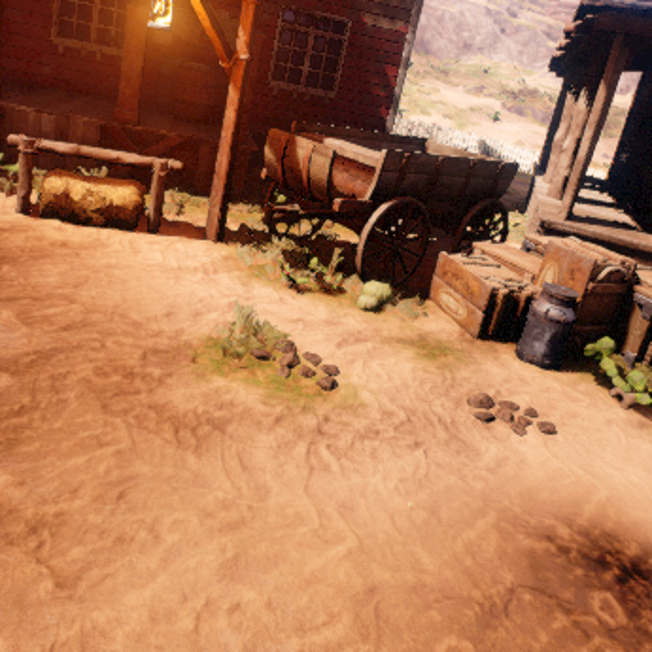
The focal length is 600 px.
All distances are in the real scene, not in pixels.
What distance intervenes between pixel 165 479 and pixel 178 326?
1970 mm

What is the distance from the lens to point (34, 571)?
2742 mm

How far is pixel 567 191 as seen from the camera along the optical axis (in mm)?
8140

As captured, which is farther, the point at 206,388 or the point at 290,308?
the point at 290,308

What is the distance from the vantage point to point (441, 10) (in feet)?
151

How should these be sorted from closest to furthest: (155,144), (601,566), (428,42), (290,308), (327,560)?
(327,560)
(601,566)
(290,308)
(155,144)
(428,42)

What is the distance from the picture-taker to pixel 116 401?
4018mm

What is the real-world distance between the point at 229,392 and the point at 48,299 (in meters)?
1.97

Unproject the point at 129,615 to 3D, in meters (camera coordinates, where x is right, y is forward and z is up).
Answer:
(-0.82, 2.67, -1.18)

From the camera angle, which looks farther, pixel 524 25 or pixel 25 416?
pixel 524 25

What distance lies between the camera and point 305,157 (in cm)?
637

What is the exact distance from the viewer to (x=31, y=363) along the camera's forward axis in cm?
419

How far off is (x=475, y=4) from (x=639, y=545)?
2088 inches

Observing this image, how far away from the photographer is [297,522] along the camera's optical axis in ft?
11.1

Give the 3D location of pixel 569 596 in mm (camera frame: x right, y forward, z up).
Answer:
(1252, 3378, -1364)

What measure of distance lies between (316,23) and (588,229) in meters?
6.72

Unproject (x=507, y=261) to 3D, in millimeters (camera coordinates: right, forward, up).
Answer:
(2093, 7034, 781)

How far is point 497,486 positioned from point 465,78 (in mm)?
39809

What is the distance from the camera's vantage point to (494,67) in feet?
142

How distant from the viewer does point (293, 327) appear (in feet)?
18.4

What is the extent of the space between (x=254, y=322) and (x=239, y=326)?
607 mm

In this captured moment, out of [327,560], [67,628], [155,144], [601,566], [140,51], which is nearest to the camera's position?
[67,628]

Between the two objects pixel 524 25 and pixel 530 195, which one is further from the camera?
pixel 524 25
